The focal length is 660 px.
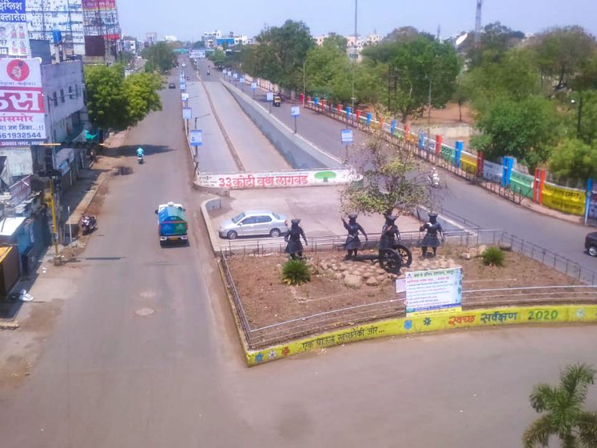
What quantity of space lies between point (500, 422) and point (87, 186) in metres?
28.5

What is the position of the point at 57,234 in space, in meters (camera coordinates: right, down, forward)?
(-8.41, 0.38, 22.86)

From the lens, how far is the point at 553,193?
3104cm

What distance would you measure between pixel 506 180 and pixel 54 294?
78.2 feet

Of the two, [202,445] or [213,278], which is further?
[213,278]

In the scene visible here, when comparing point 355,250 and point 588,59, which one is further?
point 588,59

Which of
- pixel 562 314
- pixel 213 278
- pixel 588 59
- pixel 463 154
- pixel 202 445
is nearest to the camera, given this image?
pixel 202 445

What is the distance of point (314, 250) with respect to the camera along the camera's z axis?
23534mm

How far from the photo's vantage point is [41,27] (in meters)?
54.0

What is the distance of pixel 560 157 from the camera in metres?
31.6

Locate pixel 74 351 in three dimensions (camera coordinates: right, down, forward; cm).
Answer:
(-540, 308, 1584)

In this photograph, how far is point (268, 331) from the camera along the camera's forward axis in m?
16.5

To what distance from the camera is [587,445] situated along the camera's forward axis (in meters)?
7.55

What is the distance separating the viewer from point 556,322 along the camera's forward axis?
18099mm

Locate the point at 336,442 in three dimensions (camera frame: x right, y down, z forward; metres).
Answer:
(0.69, 3.95, 11.97)

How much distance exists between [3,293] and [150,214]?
37.4ft

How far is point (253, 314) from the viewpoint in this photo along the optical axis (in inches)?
699

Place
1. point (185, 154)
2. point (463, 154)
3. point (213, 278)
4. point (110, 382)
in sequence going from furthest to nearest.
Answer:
1. point (185, 154)
2. point (463, 154)
3. point (213, 278)
4. point (110, 382)

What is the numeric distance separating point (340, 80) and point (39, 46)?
135ft

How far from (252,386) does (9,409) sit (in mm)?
4920

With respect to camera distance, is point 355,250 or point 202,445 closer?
point 202,445

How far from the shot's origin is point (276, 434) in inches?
484

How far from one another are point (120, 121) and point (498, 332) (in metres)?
34.4
